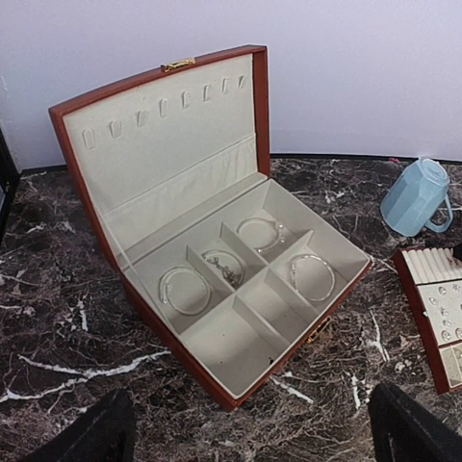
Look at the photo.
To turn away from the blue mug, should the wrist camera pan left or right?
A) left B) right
A
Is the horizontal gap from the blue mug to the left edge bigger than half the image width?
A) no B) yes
B
